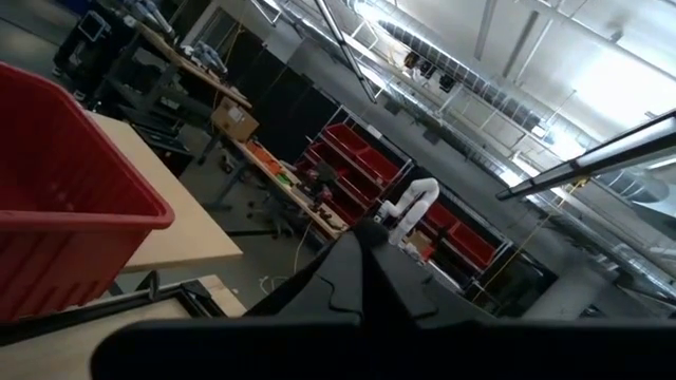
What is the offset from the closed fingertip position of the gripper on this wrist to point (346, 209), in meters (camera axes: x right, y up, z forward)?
(0.052, -0.145, 3.263)

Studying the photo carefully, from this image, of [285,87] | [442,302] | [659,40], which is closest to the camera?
[442,302]

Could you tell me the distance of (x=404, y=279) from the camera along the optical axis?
7.4cm

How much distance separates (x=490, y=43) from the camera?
2704 mm

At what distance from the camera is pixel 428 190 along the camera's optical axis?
225.6cm

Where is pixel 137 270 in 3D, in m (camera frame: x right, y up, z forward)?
(-0.440, -0.169, 0.736)

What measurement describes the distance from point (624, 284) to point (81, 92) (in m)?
5.449

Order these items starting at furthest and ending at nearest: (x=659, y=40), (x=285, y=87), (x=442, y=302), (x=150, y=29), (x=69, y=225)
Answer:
(x=285, y=87) > (x=150, y=29) > (x=659, y=40) > (x=69, y=225) > (x=442, y=302)

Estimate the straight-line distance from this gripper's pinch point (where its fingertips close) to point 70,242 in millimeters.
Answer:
506

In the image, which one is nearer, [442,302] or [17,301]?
[442,302]

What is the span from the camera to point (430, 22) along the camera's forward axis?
3046 millimetres

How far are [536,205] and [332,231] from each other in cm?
220.4

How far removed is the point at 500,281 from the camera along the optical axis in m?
3.439

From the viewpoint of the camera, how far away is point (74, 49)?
3080 mm

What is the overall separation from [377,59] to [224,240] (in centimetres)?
296.4

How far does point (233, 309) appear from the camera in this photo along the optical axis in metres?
0.902

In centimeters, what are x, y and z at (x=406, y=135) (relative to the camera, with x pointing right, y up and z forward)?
(70.4, 61.5, 367.9)

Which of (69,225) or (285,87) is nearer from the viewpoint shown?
(69,225)

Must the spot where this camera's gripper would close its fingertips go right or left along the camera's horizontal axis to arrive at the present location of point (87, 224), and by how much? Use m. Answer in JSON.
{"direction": "left", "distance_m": 0.338}

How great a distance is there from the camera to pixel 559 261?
342.5cm

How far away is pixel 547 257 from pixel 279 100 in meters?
3.206

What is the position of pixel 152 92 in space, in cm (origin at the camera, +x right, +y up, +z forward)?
(-166.6, 89.1, 300.6)

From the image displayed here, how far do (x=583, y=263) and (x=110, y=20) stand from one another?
498.2 cm

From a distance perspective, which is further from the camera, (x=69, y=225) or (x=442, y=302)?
(x=69, y=225)

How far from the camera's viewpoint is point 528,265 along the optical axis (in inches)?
135.40

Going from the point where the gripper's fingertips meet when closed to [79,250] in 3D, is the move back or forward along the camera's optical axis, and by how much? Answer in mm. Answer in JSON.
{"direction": "forward", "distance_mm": 366}

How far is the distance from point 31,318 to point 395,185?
123.37 inches
